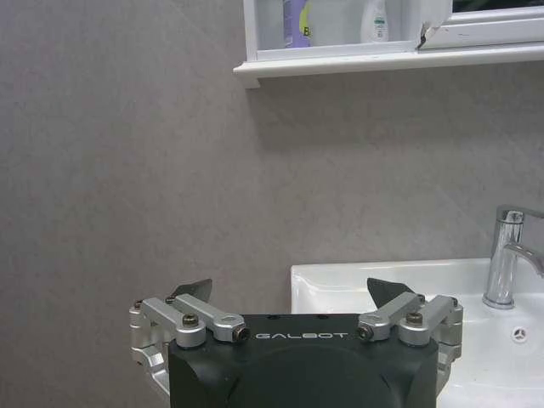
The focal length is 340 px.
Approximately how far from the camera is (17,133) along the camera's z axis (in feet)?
2.312

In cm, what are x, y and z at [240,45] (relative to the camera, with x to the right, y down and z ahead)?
(-6.2, -31.3, 64.1)

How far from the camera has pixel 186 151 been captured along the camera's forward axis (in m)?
0.687

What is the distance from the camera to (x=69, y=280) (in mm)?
756

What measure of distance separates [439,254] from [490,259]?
0.102m

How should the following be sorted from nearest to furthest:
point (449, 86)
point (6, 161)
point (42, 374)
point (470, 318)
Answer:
point (470, 318)
point (449, 86)
point (6, 161)
point (42, 374)

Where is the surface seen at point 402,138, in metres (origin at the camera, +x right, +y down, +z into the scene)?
(0.254, -0.136, 0.657)

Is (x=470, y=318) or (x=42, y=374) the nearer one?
(x=470, y=318)

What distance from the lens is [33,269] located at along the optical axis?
75.7 centimetres

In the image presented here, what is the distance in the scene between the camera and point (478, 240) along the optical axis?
68.5cm

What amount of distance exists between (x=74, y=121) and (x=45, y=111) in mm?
65

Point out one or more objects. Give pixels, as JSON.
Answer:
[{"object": "basin", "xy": [382, 275]}]

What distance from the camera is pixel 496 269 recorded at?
0.615 metres

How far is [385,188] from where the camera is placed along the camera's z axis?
0.676 meters

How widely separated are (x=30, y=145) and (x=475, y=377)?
3.216ft

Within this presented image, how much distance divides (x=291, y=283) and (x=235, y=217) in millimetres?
179

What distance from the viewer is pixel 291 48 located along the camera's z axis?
0.558 meters

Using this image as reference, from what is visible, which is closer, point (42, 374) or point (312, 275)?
point (312, 275)
